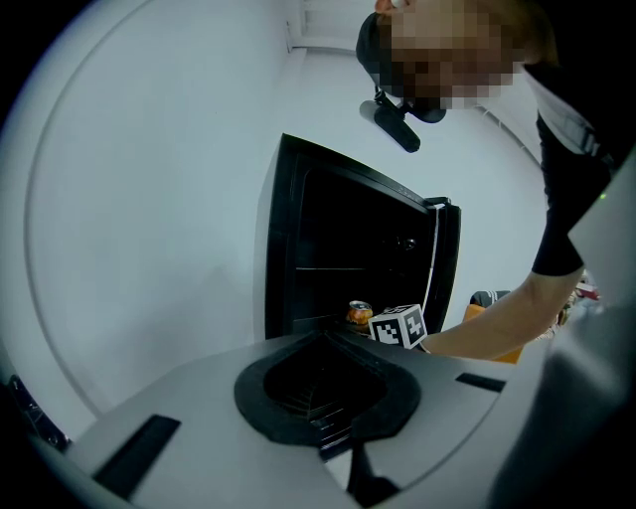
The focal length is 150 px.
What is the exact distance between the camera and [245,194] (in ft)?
2.061

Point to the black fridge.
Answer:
[343,248]

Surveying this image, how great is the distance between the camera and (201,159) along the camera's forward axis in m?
0.400

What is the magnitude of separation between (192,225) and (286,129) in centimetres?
76.0

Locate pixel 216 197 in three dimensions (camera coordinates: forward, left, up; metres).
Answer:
(0.531, 0.432, 0.237)

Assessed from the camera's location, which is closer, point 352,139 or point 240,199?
point 240,199

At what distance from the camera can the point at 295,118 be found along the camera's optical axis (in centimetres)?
74.7

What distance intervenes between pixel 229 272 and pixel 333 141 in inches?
39.03

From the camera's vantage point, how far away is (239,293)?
0.616m

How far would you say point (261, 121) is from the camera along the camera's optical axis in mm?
655

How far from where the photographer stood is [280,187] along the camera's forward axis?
0.495 feet

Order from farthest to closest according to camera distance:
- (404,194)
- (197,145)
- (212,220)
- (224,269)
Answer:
(224,269) > (212,220) > (197,145) > (404,194)

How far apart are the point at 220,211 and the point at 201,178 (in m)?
0.171

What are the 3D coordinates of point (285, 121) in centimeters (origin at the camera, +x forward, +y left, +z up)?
(72.4, 20.8, 80.4)

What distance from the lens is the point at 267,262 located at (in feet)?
0.512

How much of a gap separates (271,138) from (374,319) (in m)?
0.934

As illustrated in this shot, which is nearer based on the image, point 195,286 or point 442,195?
point 195,286

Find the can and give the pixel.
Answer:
(358,313)

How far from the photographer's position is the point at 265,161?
666 mm
